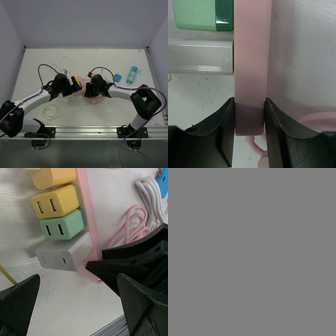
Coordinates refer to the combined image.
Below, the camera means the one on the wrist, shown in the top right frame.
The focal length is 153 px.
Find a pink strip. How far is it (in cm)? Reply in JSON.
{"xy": [252, 46], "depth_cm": 11.2}
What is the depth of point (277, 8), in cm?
13.8
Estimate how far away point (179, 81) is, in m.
0.227
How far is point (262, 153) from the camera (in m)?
0.185
